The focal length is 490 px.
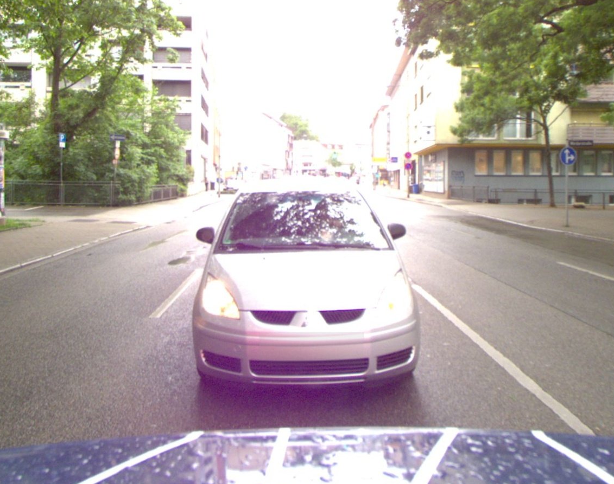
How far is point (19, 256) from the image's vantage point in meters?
10.4

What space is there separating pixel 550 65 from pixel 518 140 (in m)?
11.7

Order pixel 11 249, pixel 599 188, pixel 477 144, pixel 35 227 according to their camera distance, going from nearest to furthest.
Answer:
pixel 11 249, pixel 35 227, pixel 477 144, pixel 599 188

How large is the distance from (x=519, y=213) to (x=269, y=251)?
20168 millimetres

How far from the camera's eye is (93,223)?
17.3m

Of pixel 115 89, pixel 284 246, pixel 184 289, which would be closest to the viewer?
pixel 284 246

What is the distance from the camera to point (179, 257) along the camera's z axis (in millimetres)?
10531

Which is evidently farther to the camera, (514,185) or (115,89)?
(514,185)

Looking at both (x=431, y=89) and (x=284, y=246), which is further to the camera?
(x=431, y=89)

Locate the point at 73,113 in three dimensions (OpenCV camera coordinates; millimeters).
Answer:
(-12006, -6600, 24164)

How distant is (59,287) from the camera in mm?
7824

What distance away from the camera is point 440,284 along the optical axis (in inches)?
303

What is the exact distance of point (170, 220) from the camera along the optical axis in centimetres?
2008

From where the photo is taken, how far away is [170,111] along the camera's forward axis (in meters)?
32.2

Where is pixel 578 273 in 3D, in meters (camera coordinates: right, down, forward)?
(4.75, 0.51, 9.06)

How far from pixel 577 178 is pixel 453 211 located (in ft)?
55.0

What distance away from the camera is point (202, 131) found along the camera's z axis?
49384mm

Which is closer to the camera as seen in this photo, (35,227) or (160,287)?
(160,287)

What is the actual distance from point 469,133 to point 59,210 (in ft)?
73.3

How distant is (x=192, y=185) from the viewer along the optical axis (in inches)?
1527

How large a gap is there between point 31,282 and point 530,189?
3398cm

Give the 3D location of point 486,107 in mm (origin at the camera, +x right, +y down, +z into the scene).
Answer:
(8075, -6172, 22233)

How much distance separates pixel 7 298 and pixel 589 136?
118 ft
